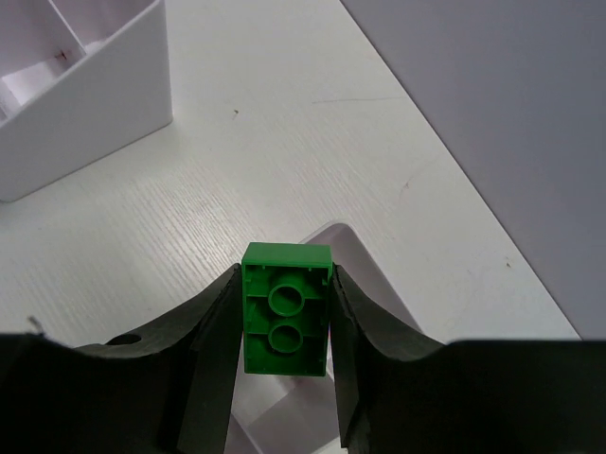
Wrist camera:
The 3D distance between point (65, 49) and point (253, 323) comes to 28.9 centimetres.
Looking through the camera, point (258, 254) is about 13.3 centimetres away.
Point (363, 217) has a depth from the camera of 34.1 centimetres.
